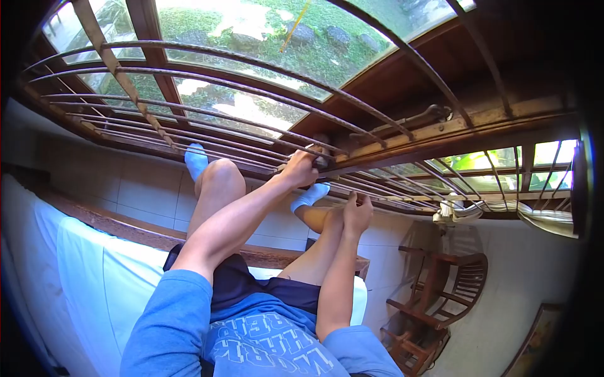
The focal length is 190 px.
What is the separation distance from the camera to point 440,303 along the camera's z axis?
119.2 centimetres

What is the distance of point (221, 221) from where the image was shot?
0.316m

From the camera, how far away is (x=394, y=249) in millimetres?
1546

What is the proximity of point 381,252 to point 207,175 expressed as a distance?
158.0 centimetres

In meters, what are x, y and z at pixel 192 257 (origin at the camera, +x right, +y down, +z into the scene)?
(-0.153, 0.105, 0.258)

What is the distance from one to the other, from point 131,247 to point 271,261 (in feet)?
1.467

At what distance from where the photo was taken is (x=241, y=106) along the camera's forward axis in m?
1.760

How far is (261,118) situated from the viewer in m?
1.774

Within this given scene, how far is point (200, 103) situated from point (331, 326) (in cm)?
199.5

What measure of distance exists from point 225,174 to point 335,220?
1.014 feet

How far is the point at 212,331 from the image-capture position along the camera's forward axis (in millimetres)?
250

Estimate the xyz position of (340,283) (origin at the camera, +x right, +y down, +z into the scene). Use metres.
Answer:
(0.113, 0.213, 0.395)

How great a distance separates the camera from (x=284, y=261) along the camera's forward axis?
23.24 inches

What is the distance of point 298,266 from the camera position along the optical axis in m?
0.490

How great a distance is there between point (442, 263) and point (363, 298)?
1236 mm

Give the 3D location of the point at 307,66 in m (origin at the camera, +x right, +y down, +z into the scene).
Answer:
(0.188, -1.476, 1.957)

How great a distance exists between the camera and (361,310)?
1.953ft
